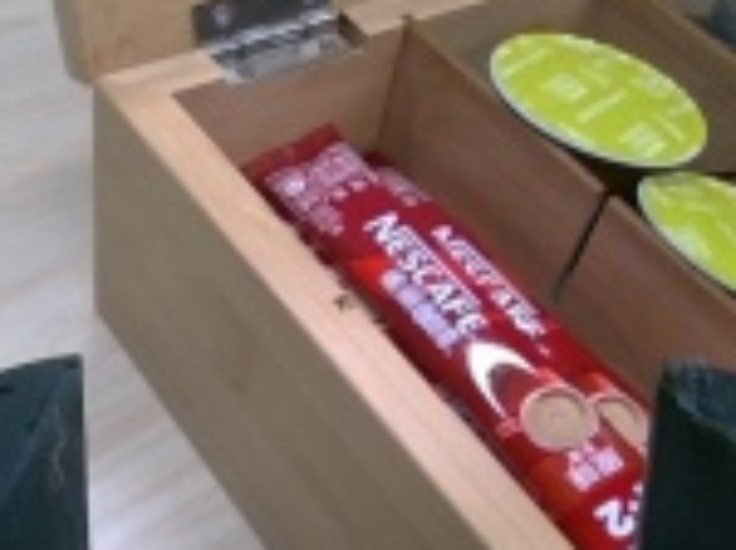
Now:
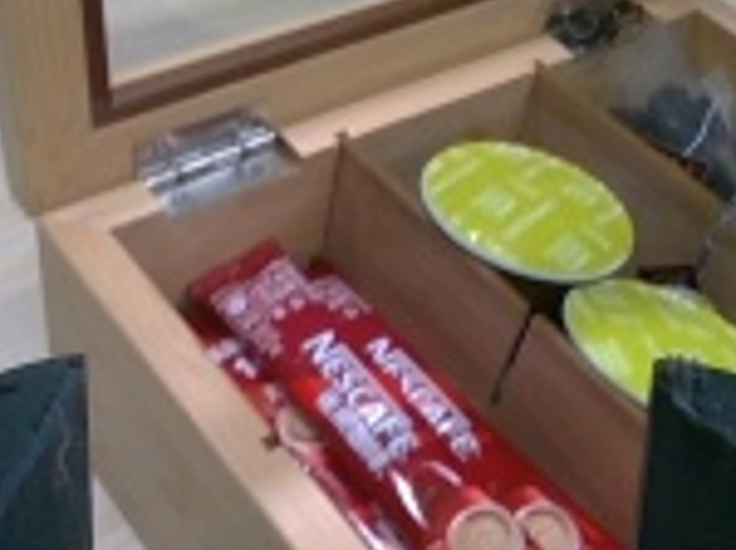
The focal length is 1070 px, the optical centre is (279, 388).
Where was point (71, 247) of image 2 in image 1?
[131, 109]
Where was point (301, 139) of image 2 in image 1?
[364, 19]
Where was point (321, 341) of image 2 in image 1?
[383, 222]
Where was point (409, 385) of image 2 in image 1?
[474, 271]
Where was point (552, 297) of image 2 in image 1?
[627, 181]
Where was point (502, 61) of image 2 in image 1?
out of view
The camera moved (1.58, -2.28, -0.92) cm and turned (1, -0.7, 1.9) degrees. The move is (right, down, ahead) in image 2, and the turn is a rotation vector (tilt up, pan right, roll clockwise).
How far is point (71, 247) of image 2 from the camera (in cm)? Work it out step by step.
In image 1: (131, 109)
Lens distortion: small
Without the rotation = (131, 109) rotated by (-1, 0.7, -1.9) degrees = (136, 134)
Shift in y = 134 - 247 = -113 px
Pixels from centre = 134 - 388 = -254 px
Depth = (focal length * move down - pixels from centre * move ahead) / shift = (1070 * (-2.28) - (-254) * (-0.92)) / (-113) = (-2439.6 - 233.68) / (-113) = -2673.28 / (-113) = 23.7 cm
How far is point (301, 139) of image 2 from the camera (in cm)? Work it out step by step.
In image 1: (364, 19)
Lens distortion: small
Without the rotation = (364, 19) rotated by (-1, 0.7, -1.9) degrees = (365, 37)
Shift in y = 37 - 139 = -102 px
Pixels from centre = 37 - 388 = -351 px
Depth = (focal length * move down - pixels from centre * move ahead) / shift = (1070 * (-2.28) - (-351) * (-0.92)) / (-102) = (-2439.6 - 322.92) / (-102) = -2762.52 / (-102) = 27.1 cm
